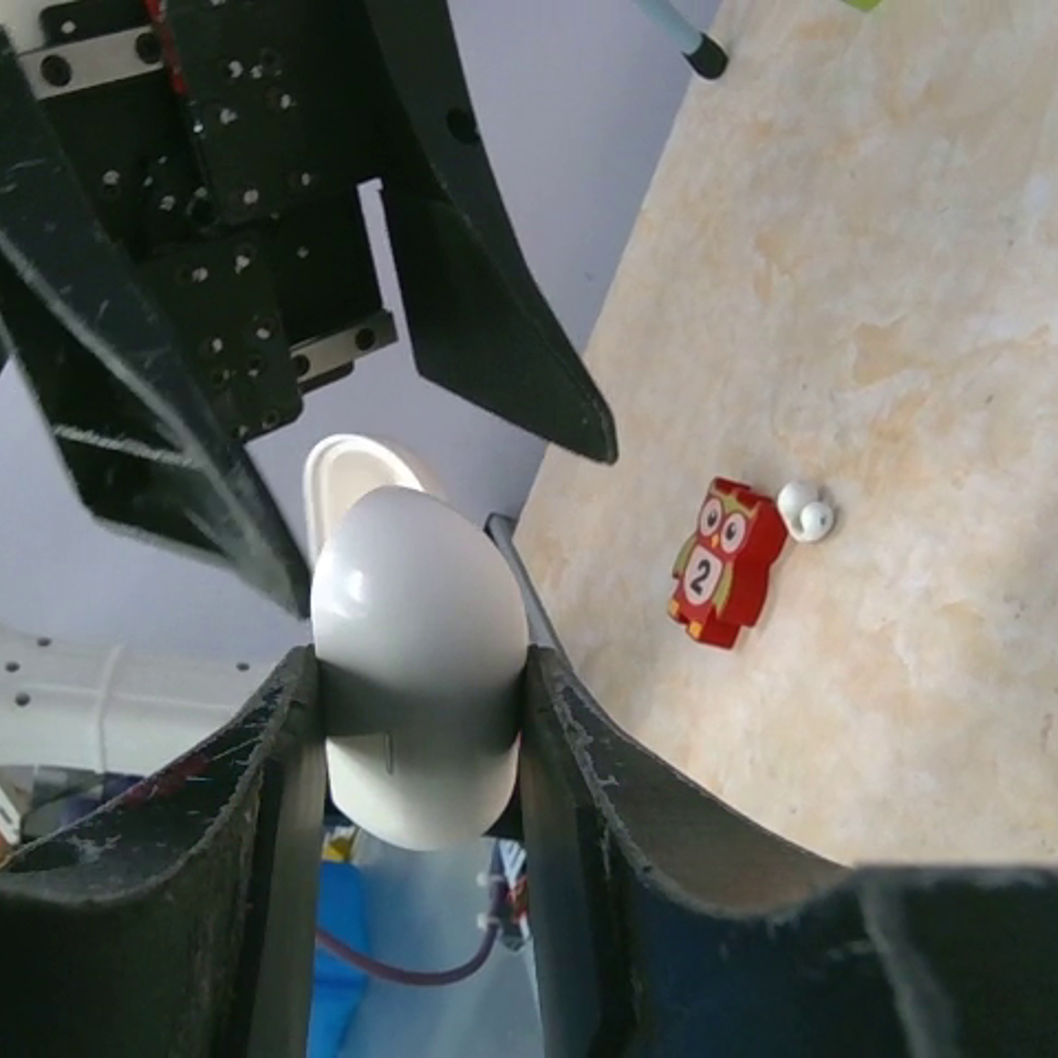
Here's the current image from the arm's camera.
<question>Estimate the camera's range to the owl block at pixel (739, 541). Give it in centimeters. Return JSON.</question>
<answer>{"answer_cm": 41.6}</answer>
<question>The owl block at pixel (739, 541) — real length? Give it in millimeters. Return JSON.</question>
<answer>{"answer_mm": 69}</answer>
